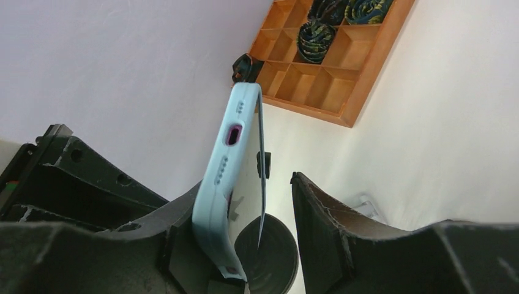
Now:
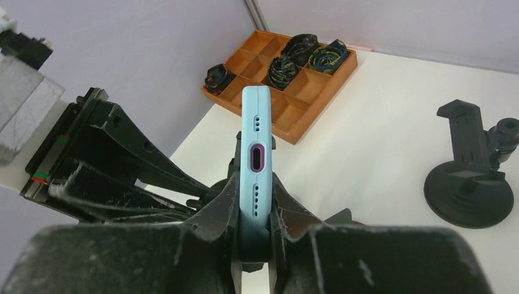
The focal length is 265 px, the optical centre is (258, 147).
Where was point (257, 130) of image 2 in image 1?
moved
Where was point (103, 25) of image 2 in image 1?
[109, 57]
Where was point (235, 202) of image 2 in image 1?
on the gripper
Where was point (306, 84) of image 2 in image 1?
[349, 46]
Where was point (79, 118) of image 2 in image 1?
moved
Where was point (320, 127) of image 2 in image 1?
[381, 96]
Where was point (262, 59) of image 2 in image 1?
[289, 32]
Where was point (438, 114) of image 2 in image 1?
out of view
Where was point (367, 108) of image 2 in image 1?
[445, 52]
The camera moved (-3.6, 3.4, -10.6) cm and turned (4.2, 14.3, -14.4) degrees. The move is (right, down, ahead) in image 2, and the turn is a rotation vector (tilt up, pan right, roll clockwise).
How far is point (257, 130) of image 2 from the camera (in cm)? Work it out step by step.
Same point in image 1: it moved, so can't triangulate
Depth: about 10.6 cm
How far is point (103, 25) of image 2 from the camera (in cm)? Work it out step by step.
Same point in image 1: (109, 57)
Lens distortion: small
Corrected for the turn = (109, 57) rotated by (-4.2, -14.3, 14.4) degrees = (45, 16)
Shift in x = 45 - 103 = -58 px
Pixels from centre = 45 - 258 = -213 px
Depth = (focal length * move right - pixels from centre * move ahead) / shift = (265 * (-3.6) - (-213) * (-10.6)) / (-58) = (-954 - 2257.8) / (-58) = -3211.8 / (-58) = 55.4 cm
